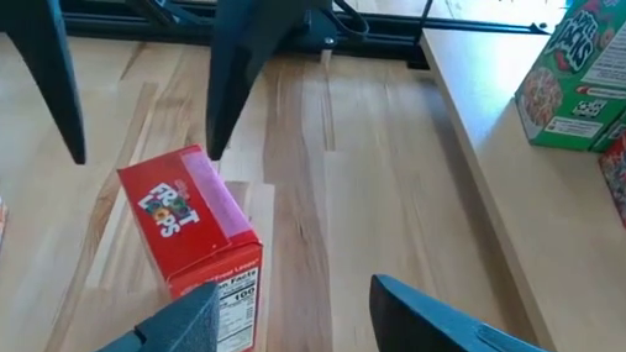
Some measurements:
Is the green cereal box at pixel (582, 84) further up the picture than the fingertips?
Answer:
yes
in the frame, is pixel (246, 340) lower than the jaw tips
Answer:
yes
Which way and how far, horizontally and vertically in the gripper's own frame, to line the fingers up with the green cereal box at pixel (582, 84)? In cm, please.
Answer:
21.9 right, 4.8 up
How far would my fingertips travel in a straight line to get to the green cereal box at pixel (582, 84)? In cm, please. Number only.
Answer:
30.2
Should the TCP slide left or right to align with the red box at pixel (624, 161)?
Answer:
right
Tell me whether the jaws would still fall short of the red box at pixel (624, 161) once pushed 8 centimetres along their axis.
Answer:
yes
